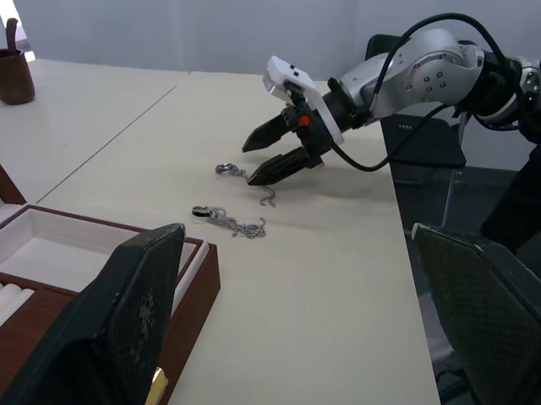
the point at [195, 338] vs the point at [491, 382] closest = point at [491, 382]
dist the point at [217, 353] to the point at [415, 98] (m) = 0.30
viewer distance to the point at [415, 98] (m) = 0.35
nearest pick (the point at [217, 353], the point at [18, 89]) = point at [217, 353]
